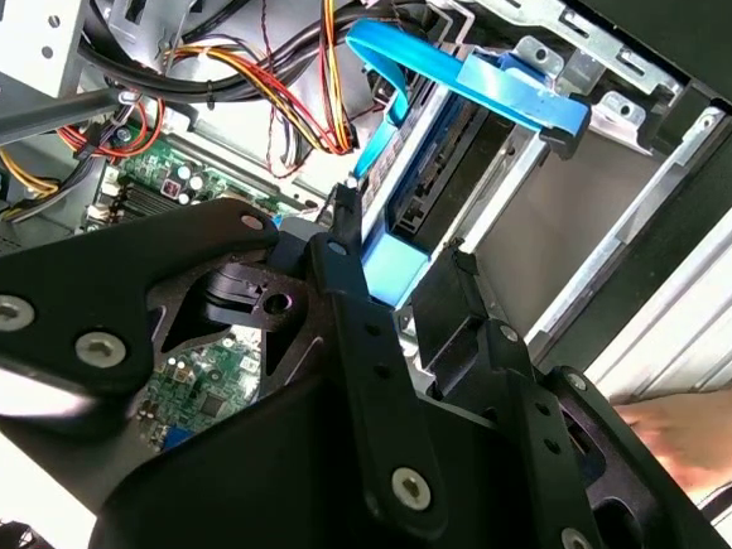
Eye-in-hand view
I want the one farther from the camera, the motherboard at (165,172) or the spot at (226,71). Reply in plain English.
I'd go with the motherboard at (165,172).

What's the distance from my viewpoint to the spot at (337,229)? I need it in m. A rough figure will do. Reply in plain English.
0.13 m.

Tell me the distance from the camera to the spot at (462,333). I need it in m. A rough figure will do. Reply in plain English.
Estimated at 0.13 m.

